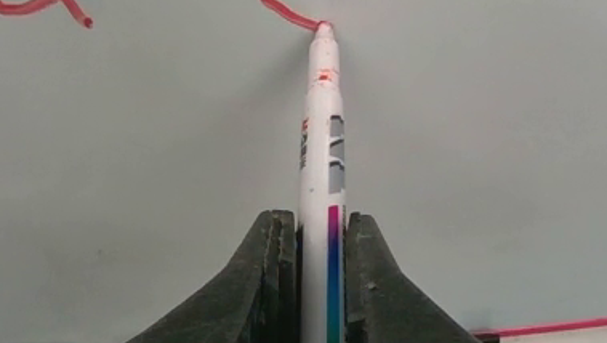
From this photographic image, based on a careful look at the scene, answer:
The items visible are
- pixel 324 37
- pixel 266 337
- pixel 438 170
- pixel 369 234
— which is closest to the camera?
pixel 266 337

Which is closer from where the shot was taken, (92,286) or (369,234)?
(369,234)

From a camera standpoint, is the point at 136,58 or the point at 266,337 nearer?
the point at 266,337

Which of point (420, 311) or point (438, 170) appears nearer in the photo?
point (420, 311)

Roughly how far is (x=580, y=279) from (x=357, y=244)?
0.682ft

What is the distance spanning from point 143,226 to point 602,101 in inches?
6.27

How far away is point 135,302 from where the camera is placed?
0.893ft

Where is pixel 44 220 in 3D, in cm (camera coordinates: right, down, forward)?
(-8.5, 1.6, 23.6)

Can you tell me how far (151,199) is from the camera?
23.4cm

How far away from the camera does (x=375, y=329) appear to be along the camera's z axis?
85 millimetres

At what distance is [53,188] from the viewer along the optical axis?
227 mm

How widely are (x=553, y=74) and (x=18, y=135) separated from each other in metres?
0.162

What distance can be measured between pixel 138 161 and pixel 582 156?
0.150 m

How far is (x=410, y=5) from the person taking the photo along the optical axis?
0.189m

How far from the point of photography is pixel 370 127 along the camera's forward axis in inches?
8.65

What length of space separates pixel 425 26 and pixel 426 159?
53 millimetres

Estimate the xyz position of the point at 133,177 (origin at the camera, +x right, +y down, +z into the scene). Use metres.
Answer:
(-0.054, 0.002, 0.226)

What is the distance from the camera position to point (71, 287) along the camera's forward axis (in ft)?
0.860

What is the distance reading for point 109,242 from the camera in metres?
0.247

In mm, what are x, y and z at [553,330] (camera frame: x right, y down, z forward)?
(117, 75, 321)

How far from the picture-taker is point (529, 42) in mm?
200

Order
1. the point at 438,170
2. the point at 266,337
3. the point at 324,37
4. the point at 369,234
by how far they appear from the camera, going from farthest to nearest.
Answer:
1. the point at 438,170
2. the point at 324,37
3. the point at 369,234
4. the point at 266,337

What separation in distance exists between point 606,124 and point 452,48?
0.068 meters
